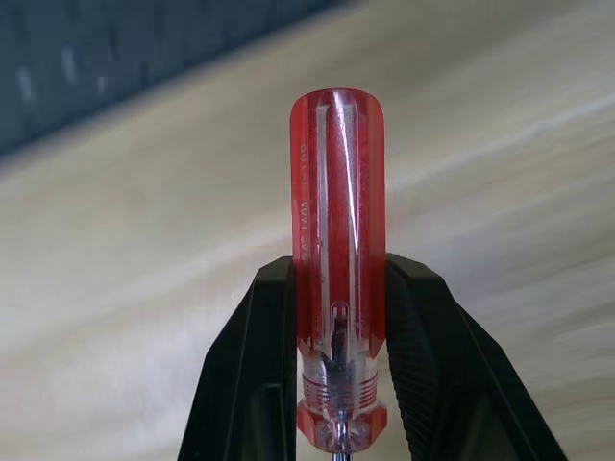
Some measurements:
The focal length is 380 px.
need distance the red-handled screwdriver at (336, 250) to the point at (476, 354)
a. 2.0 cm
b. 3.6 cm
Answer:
b
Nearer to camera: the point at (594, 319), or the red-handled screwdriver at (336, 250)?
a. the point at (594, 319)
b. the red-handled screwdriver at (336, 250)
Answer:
b
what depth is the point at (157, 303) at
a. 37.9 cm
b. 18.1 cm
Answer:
b
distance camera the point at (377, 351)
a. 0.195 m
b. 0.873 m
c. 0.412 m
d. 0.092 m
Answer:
d
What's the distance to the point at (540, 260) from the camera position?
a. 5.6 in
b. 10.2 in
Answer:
a
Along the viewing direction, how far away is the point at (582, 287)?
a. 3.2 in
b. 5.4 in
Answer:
b
